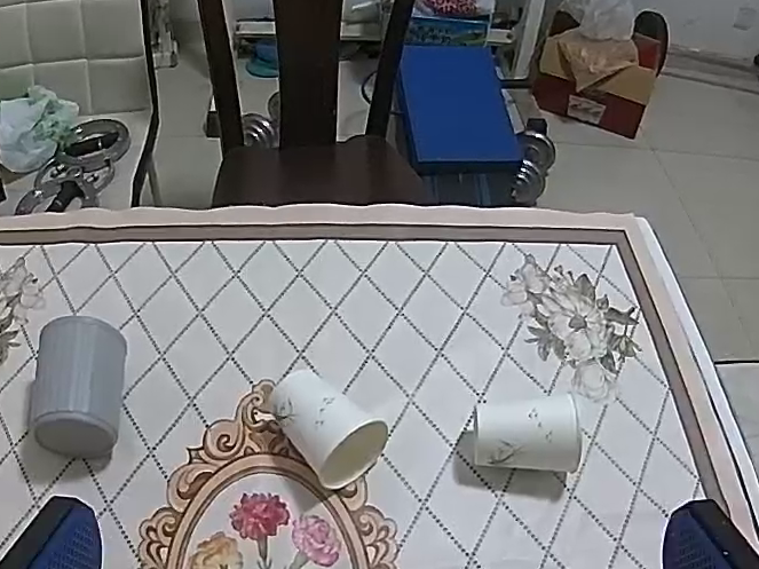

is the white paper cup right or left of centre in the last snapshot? Right.
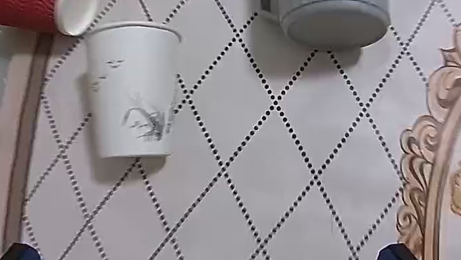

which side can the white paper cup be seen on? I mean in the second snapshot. Left.
